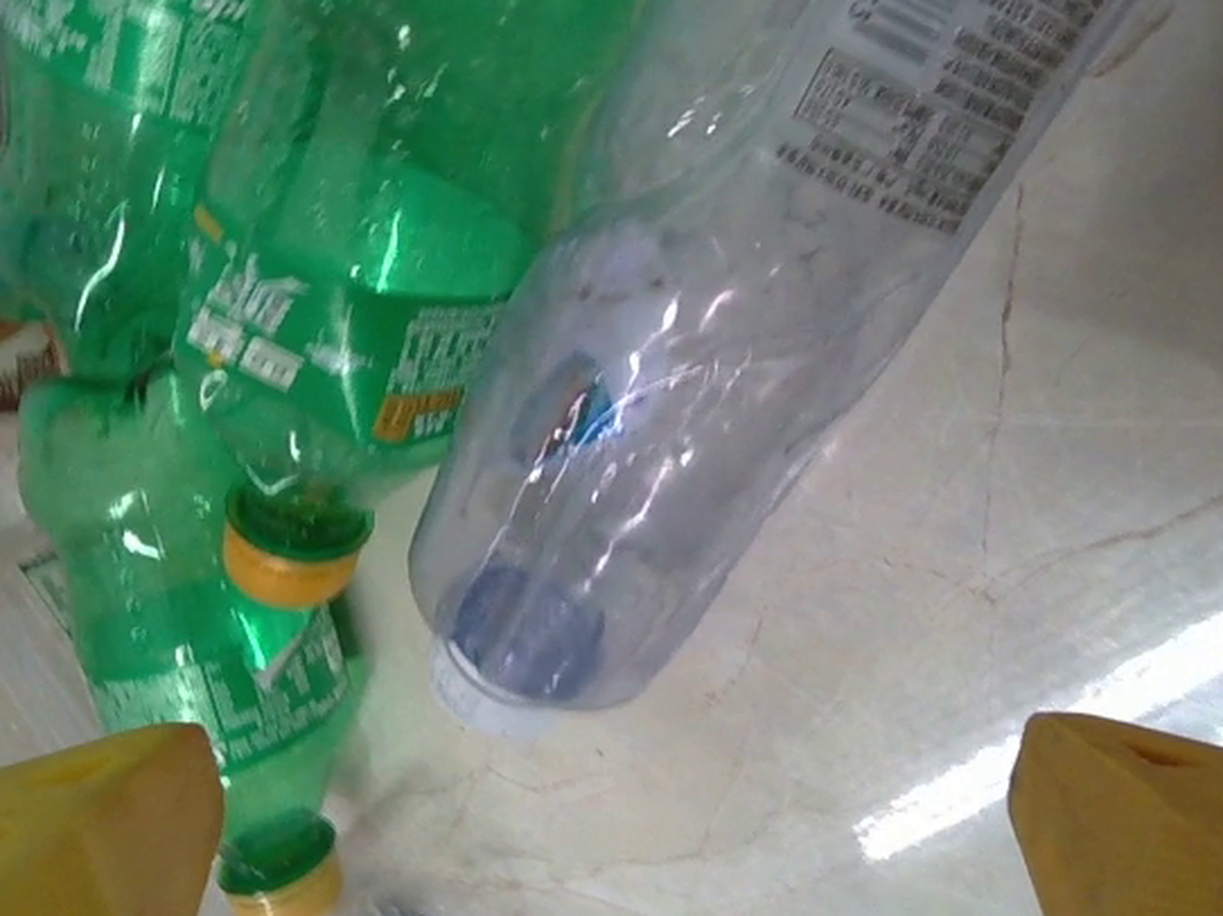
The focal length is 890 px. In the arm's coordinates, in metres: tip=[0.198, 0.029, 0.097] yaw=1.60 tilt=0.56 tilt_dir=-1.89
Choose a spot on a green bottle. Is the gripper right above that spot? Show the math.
Green bottle: at (125, 474)
Going straight down, the gripper lands at: (847, 509)
Gap right in the image ~ -0.150 m
Gap up in the image ~ -0.003 m
Image right, in the arm's axes = (cos(yaw), sin(yaw)) = (cos(1.60), sin(1.60)) = (-0.029, 1.000)
Image up, in the arm's axes = (-sin(yaw), cos(yaw)) = (-1.000, -0.029)
Move = gap right * image right + gap up * image up = -0.150 * (-0.029, 1.000) + (-0.003) * (-1.000, -0.029) = (0.007, -0.150) m
Goal = tip + move = (0.198, 0.029) + (0.007, -0.150) = (0.205, -0.121) m
Distance to move = sqrt(0.007**2 + (-0.150)**2) = 0.150 m
Lined up (within 0.02 m)? 0.150 >= 0.02, so no
